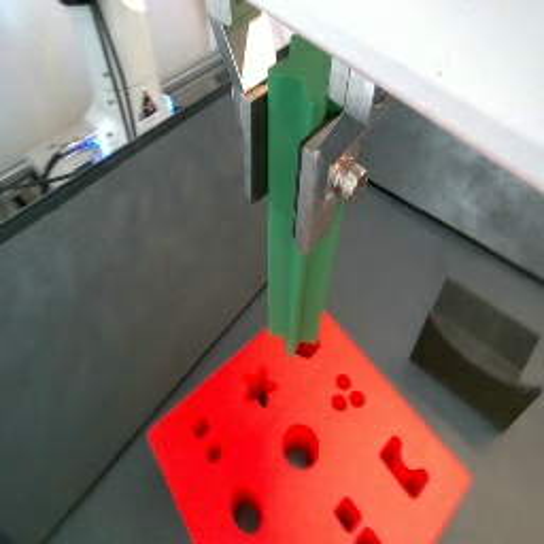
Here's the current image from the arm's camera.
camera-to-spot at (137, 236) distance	40.2 centimeters
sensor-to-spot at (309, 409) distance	35.5 centimeters
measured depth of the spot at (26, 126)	79.0 centimeters
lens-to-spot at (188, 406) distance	35.9 centimeters
